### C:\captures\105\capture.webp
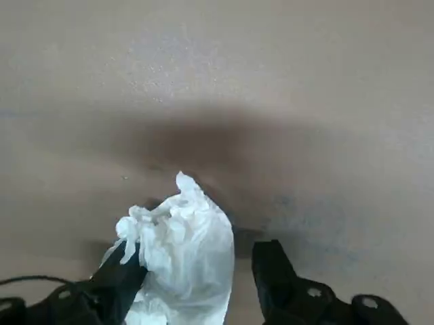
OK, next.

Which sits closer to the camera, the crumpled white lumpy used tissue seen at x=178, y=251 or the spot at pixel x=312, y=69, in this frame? The crumpled white lumpy used tissue seen at x=178, y=251
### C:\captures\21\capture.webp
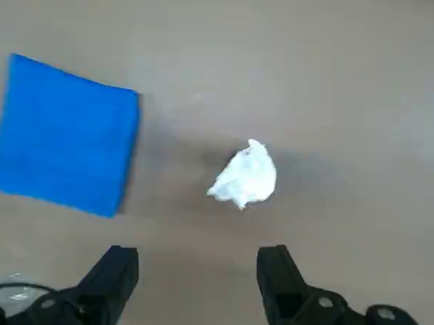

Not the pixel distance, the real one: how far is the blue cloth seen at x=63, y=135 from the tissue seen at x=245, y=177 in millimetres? 257 mm
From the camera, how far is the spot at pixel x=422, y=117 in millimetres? 419 mm
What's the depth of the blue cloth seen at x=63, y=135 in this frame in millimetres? 379 mm
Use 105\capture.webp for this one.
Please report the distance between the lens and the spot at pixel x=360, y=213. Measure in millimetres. 168 mm
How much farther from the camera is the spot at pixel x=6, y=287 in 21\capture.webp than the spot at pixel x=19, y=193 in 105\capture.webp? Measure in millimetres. 291 mm
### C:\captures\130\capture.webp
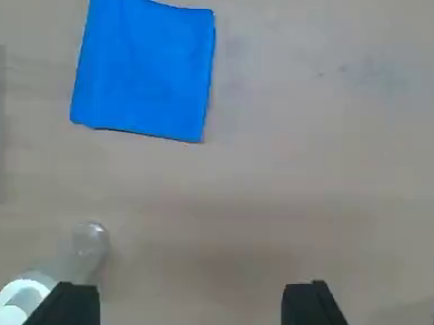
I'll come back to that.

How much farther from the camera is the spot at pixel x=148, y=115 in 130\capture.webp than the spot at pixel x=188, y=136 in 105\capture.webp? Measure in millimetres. 443 mm
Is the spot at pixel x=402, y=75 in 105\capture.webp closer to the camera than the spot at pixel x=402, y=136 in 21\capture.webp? Yes
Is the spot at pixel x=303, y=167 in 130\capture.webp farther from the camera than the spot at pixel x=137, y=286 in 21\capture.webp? Yes
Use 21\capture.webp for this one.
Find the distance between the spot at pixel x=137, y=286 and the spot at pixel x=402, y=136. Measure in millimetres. 477 mm
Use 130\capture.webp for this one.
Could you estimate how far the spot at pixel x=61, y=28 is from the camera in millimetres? 615 mm
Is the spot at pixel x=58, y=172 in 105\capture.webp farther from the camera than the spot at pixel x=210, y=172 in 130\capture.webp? No
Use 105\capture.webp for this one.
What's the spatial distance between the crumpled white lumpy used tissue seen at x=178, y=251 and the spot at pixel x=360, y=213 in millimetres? 119 mm
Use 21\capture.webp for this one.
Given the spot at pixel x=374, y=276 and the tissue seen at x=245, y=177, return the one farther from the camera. The spot at pixel x=374, y=276
